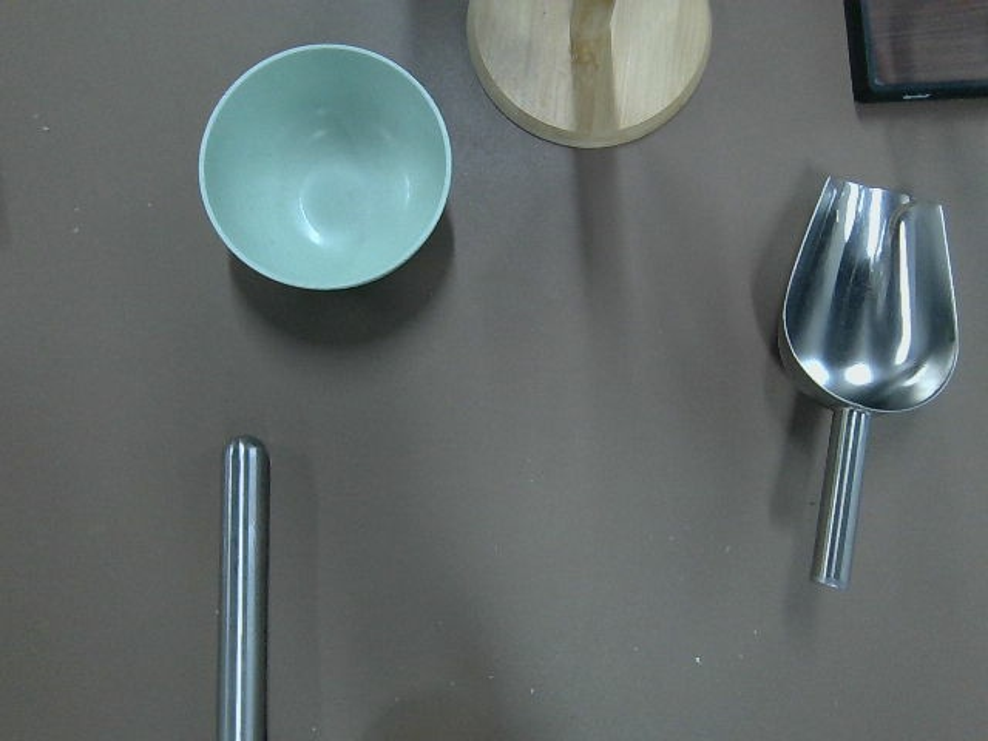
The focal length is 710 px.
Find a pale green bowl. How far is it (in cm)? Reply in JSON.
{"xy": [328, 161], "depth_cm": 43.0}
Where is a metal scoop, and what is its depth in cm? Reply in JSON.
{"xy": [869, 312], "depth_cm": 40.8}
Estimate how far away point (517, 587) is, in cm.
41.6
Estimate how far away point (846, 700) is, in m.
0.411
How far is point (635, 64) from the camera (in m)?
0.433
